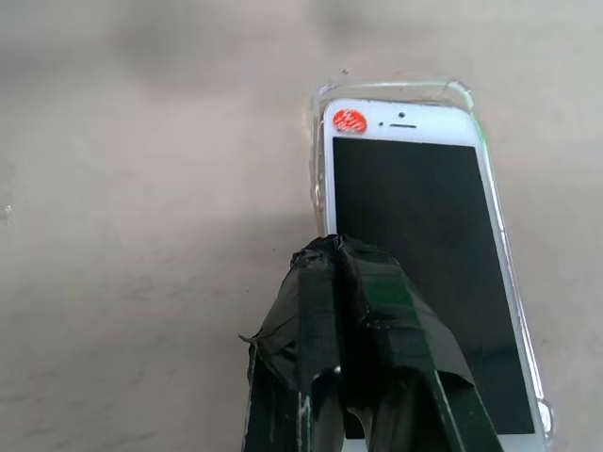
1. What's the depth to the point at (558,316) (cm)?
11.2cm.
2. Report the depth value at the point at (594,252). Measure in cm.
12.0cm.
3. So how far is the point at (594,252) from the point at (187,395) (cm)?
13.2cm.
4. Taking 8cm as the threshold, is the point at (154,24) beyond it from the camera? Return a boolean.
True
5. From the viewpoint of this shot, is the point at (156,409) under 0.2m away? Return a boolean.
True
